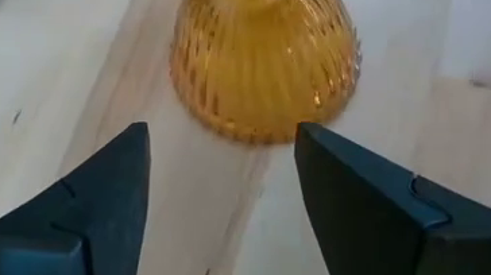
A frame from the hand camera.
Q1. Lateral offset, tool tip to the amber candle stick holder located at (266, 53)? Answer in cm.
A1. right 1.1 cm

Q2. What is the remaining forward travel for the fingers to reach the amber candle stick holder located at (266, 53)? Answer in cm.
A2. 2.9 cm

